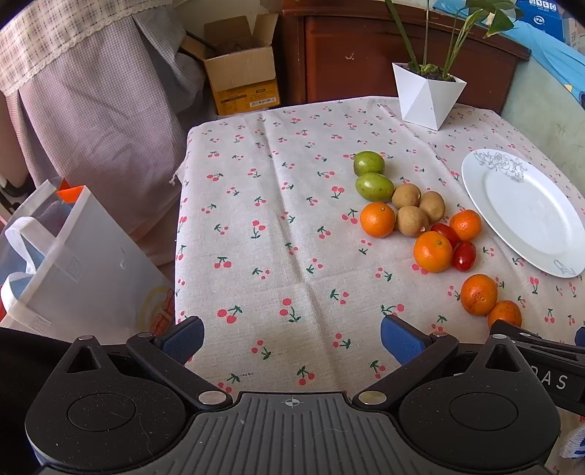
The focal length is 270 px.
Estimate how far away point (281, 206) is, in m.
0.247
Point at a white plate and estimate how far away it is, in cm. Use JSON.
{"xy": [519, 201], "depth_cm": 24.2}
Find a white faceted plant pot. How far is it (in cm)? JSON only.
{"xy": [427, 101], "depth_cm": 30.2}
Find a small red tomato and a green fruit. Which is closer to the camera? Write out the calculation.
Small red tomato: pixel (464, 256), depth ≈ 19.2 cm
Green fruit: pixel (374, 187), depth ≈ 23.3 cm
Comparison: 19.2 < 23.3
Closer to the camera: small red tomato
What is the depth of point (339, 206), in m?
0.245
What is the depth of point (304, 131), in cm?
32.8
